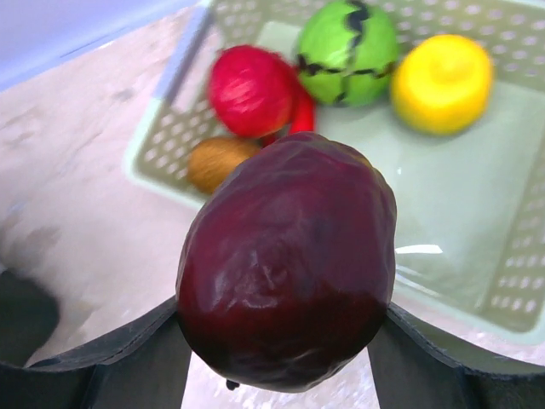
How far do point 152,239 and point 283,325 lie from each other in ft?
0.904

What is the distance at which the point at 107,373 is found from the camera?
0.225ft

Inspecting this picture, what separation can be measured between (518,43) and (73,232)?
417 millimetres

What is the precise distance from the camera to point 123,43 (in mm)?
403

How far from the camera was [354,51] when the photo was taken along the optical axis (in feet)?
0.855

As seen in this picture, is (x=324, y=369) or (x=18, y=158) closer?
(x=324, y=369)

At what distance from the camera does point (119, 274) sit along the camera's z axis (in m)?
0.346

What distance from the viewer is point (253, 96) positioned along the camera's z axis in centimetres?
28.4

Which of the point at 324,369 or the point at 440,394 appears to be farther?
the point at 324,369

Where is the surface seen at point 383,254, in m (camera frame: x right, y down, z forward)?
(0.034, 0.015, 0.113)

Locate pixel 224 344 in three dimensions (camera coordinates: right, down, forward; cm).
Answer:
(-1.3, 3.7, 9.8)

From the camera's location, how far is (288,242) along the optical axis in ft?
0.317

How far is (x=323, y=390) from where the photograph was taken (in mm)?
288

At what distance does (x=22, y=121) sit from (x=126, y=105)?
12.5 centimetres

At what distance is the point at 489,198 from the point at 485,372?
26.9cm

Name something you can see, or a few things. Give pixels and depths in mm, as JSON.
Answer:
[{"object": "dark red fruit", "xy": [286, 256], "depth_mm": 96}]

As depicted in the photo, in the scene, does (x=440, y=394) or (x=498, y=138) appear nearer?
(x=440, y=394)

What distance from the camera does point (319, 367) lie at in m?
0.104
